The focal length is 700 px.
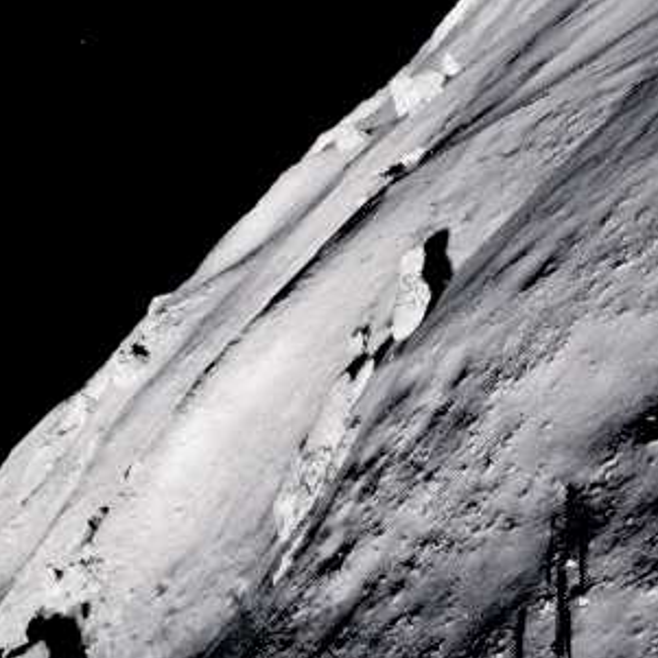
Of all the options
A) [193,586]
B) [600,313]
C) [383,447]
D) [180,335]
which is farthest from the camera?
[180,335]

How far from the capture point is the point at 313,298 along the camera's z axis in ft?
59.0

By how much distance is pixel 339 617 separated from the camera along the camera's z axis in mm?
6897

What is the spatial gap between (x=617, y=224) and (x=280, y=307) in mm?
13421

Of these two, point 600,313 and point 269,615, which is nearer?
point 600,313

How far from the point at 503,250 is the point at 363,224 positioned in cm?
898

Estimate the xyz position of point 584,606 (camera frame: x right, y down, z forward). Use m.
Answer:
(1.37, 1.53, 4.39)

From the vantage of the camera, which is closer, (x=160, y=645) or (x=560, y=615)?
(x=560, y=615)

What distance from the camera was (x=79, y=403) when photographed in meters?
69.8

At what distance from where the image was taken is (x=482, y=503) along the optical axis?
6084 mm

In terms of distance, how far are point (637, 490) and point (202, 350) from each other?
3717 cm

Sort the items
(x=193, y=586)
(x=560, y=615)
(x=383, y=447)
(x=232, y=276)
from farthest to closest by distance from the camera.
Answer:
(x=232, y=276) → (x=193, y=586) → (x=383, y=447) → (x=560, y=615)

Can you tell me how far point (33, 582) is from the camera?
128ft

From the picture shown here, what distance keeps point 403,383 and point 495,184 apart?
5490 mm

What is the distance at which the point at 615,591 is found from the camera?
428cm

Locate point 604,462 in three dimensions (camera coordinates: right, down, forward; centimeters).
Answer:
(178, 86, 519)

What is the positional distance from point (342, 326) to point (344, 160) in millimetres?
50956

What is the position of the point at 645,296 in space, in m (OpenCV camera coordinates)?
(2.37, -0.29, 5.93)

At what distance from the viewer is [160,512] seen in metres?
18.5

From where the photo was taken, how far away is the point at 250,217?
74663mm

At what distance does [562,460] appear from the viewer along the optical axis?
556 centimetres

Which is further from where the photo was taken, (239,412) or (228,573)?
(239,412)

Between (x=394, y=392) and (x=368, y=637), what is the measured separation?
11.0ft
